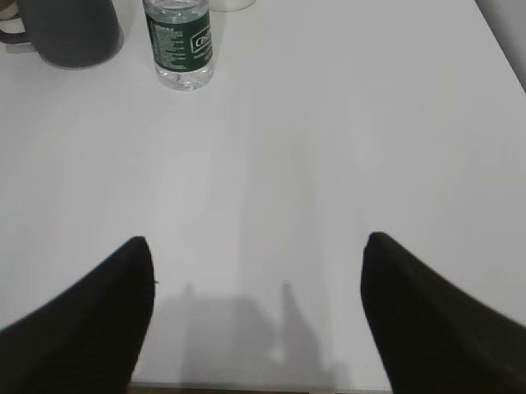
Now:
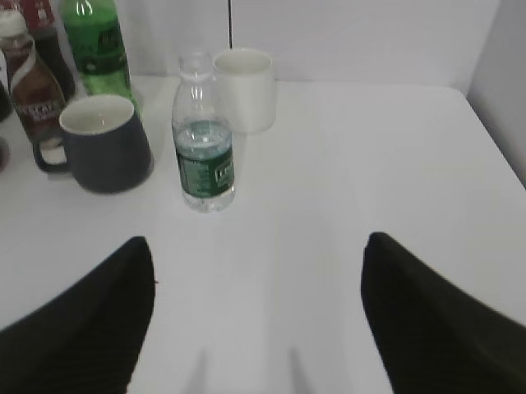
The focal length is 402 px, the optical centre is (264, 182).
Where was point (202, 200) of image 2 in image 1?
[177, 75]
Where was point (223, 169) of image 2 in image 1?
[200, 37]
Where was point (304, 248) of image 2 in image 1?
[285, 127]
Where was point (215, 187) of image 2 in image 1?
[191, 59]
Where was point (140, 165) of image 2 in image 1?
[107, 36]
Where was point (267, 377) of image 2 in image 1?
[245, 243]
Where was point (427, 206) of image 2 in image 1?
[415, 89]
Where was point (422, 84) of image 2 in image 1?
out of view
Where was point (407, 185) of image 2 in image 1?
[396, 67]
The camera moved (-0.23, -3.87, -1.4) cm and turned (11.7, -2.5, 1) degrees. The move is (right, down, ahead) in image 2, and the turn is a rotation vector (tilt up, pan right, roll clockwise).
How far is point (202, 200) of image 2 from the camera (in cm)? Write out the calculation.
Match in image 1: (177, 75)
Lens distortion: small
Corrected for the turn = (177, 75) rotated by (-11.7, 2.5, -1) degrees = (197, 161)
Shift in y = 161 − 200 = -39 px
Pixels from centre = 161 − 182 = -21 px
Depth = (focal length × move down − pixels from centre × move ahead) ÷ shift = (402 × (-3.87) − (-21) × (-1.4)) ÷ (-39) = (-1555.74 − 29.4) ÷ (-39) = -1585.14 ÷ (-39) = 40.6 cm
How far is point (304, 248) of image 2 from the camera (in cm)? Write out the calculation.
Match in image 1: (285, 127)
Lens distortion: small
Corrected for the turn = (285, 127) rotated by (-11.7, 2.5, -1) degrees = (302, 209)
Shift in y = 209 − 248 = -39 px
Pixels from centre = 209 − 182 = 27 px
Depth = (focal length × move down − pixels from centre × move ahead) ÷ shift = (402 × (-3.87) − 27 × (-1.4)) ÷ (-39) = (-1555.74 − (-37.8)) ÷ (-39) = -1517.94 ÷ (-39) = 38.9 cm
